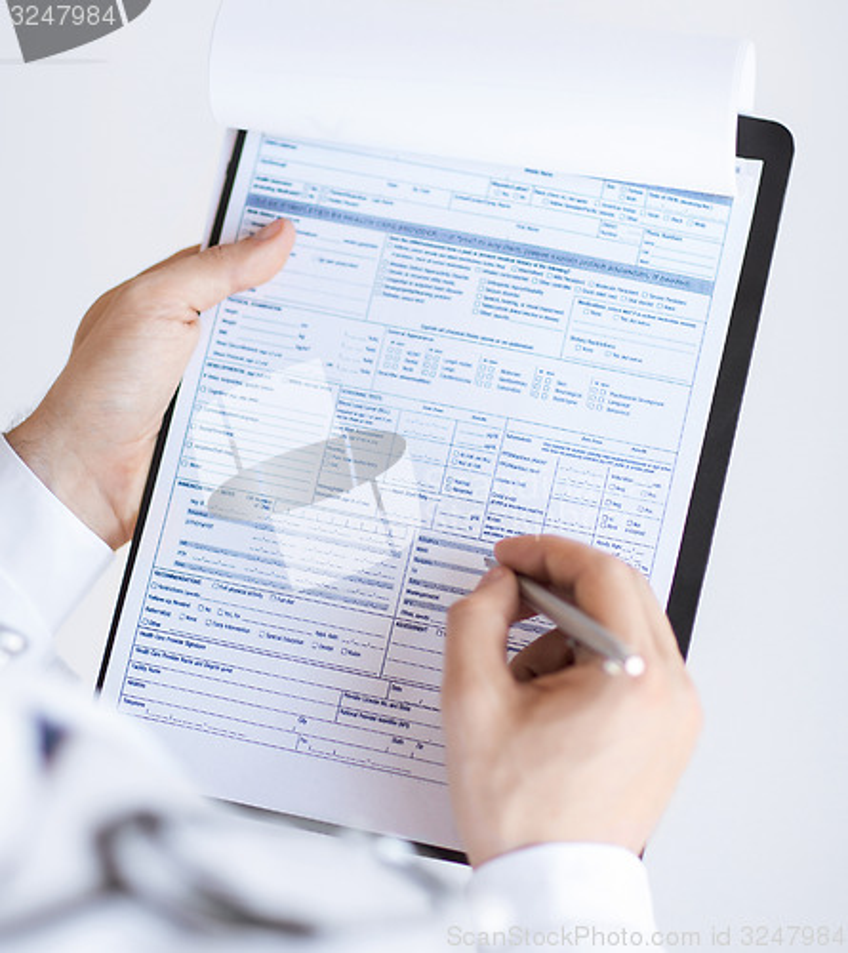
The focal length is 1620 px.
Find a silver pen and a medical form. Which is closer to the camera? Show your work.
Silver pen: at (578, 626), depth ≈ 51.5 cm
Medical form: at (406, 454), depth ≈ 59.6 cm
Depths: 51.5 < 59.6
Answer: silver pen
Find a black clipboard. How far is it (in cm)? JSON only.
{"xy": [721, 408], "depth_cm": 58.5}
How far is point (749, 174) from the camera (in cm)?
58.8
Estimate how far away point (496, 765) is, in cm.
50.1
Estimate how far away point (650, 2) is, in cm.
75.5
